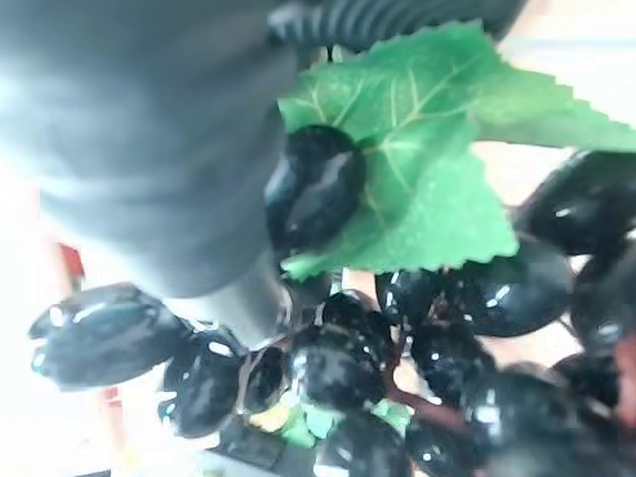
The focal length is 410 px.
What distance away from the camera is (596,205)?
8.8 centimetres

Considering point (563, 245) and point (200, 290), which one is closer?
point (200, 290)

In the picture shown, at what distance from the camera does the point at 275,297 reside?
3.13 inches

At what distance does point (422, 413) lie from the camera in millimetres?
94

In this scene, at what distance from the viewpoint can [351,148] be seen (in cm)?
8.0

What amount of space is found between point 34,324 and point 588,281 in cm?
11.8

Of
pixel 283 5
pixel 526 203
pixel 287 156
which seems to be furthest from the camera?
pixel 526 203

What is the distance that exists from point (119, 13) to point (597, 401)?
0.092 m

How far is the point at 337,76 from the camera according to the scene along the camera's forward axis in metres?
0.089

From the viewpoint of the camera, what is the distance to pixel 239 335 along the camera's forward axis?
0.081 meters

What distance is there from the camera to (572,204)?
9.0 cm

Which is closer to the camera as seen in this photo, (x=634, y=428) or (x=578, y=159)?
(x=634, y=428)

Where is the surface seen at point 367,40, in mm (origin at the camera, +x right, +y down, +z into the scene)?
(11, -46, 98)

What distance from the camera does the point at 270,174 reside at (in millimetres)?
63

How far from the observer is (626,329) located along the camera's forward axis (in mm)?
74

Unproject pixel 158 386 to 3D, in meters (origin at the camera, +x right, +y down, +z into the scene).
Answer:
(-0.038, 0.035, 0.093)

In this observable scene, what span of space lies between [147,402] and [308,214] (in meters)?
0.058

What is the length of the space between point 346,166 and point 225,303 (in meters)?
0.034

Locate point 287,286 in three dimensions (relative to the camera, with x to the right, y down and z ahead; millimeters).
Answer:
(-7, 12, 97)

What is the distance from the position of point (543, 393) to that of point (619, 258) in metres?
0.038

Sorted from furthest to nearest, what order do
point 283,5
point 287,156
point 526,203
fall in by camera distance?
point 526,203
point 287,156
point 283,5

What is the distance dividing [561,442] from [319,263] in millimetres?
54

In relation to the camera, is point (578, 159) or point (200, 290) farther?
point (578, 159)
